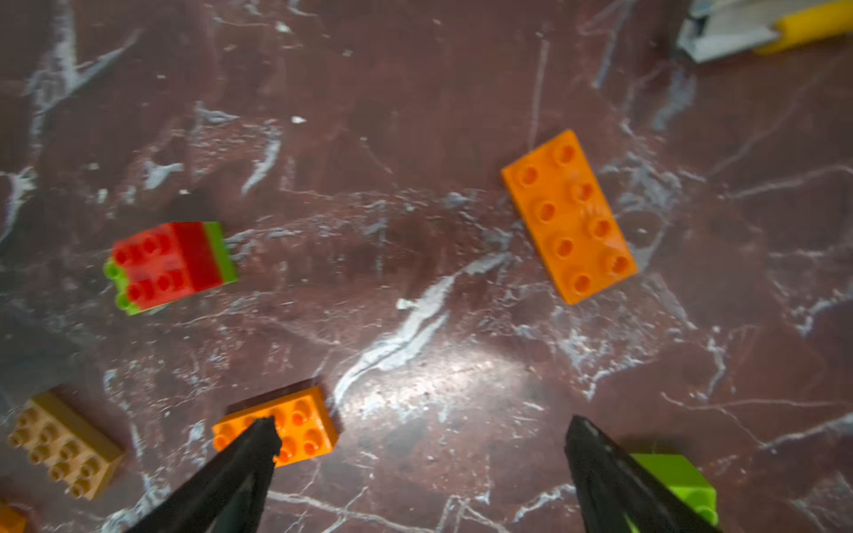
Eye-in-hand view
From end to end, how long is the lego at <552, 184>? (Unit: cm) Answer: I'd put the lego at <552, 184> at 6.3 cm.
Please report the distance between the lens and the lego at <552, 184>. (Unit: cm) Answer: It's 12.8 cm away.
